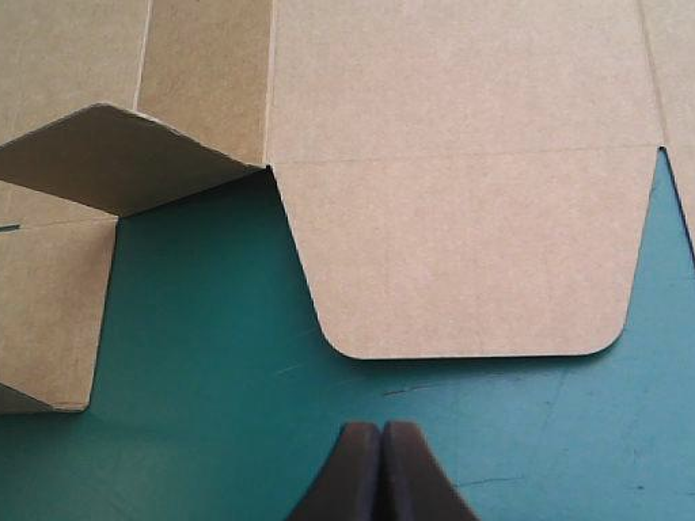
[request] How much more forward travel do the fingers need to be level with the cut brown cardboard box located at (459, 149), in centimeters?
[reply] approx. 22.7 centimeters
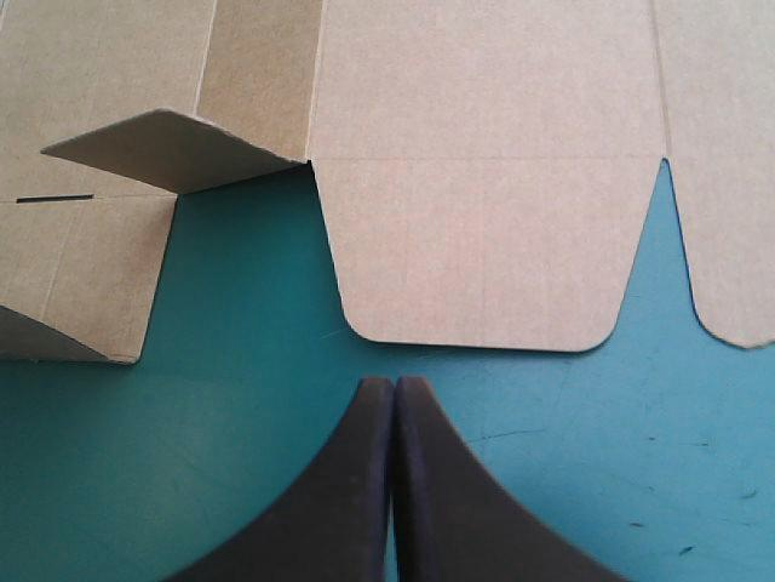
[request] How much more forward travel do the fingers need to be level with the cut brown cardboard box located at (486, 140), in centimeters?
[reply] approx. 22.4 centimeters
